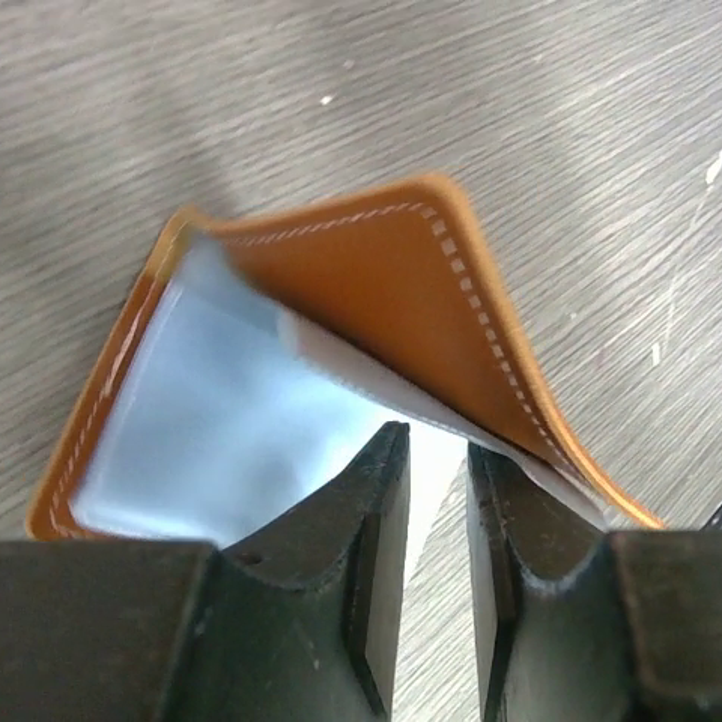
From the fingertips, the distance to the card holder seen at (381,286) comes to 6 cm.
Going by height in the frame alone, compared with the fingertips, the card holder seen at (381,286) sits higher.
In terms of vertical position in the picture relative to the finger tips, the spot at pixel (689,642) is further down.
